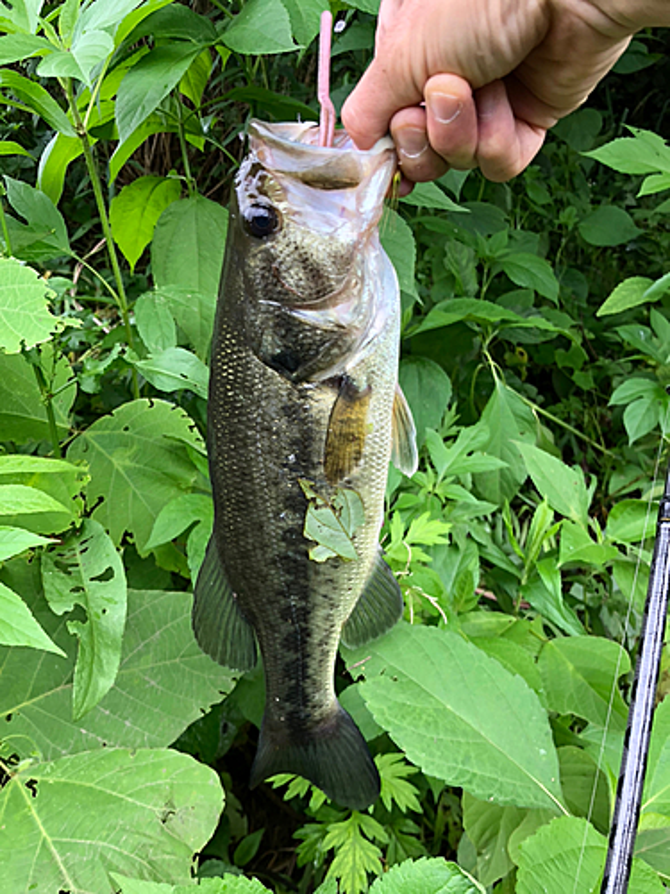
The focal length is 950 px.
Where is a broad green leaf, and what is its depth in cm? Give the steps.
Position in the image: (460, 716)
Edges: (372, 644), (561, 807)
Span in the image = sqrt((561 - 372)^2 + (807 - 644)^2) = 250 px
Physical span: about 14.0 cm
Distance from the camera = focal length * physical span / span in the image = 950 * 14.0 / 250 = 53.2 cm
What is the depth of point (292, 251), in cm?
53.7
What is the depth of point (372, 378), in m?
0.54
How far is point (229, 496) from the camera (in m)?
0.53
